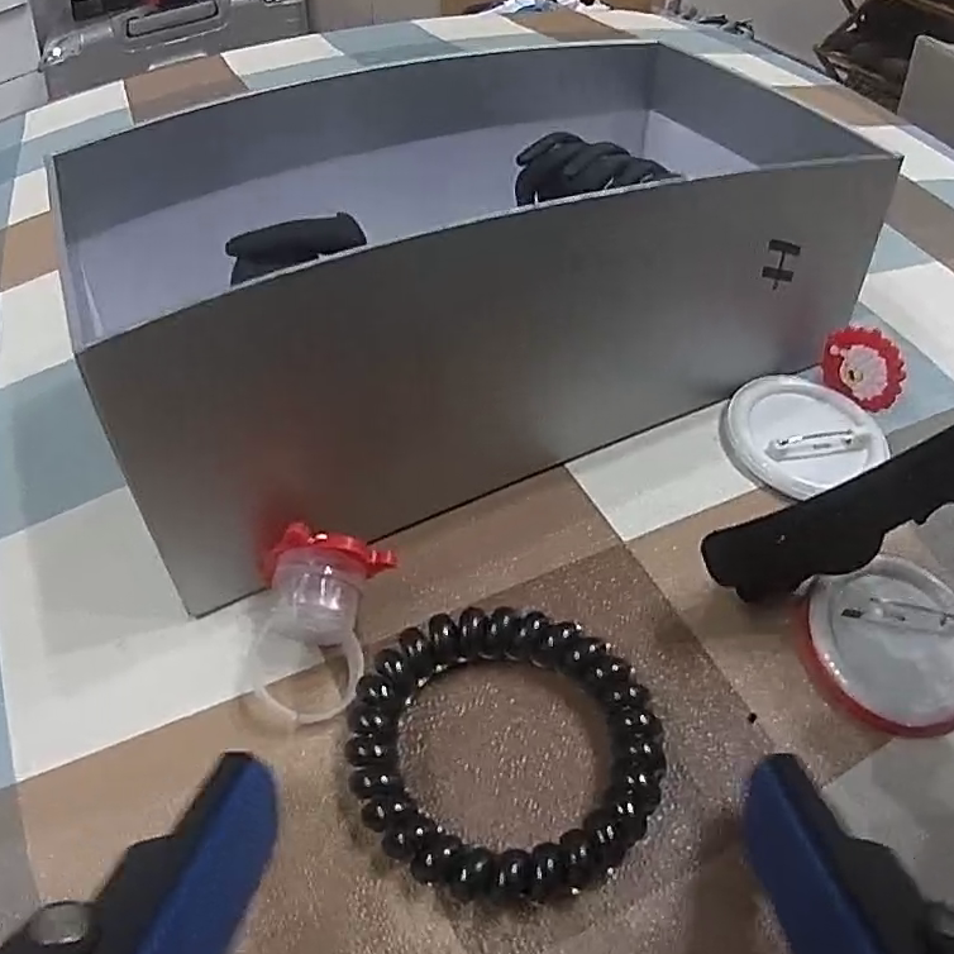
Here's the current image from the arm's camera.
[request] Would the grey box @ (491, 342) overhang the gripper more than the black beaded coil does?
[reply] yes
[request] From one position equally far from both, which of the grey box @ (491, 342) or the black beaded coil would only fit entirely in the frame at a wider zoom?
[reply] the grey box
